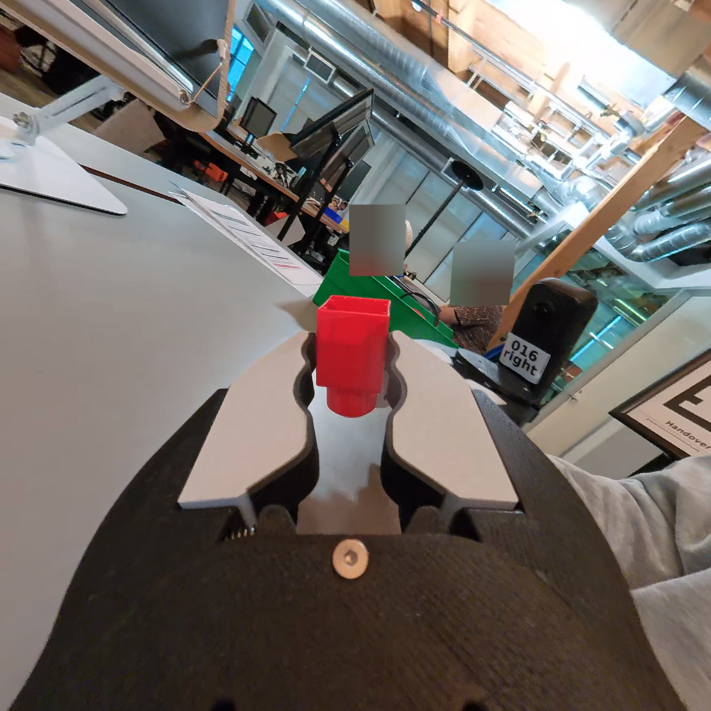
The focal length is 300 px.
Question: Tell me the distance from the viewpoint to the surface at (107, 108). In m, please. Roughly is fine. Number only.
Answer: 3.52

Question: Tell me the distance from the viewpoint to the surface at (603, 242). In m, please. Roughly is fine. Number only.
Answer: 3.51

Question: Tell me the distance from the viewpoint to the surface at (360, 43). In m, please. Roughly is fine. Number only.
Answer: 4.29

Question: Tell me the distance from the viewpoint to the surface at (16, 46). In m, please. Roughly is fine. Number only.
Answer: 2.63

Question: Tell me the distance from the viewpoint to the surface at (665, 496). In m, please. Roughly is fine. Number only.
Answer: 0.32

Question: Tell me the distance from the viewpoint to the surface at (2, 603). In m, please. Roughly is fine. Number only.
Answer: 0.09

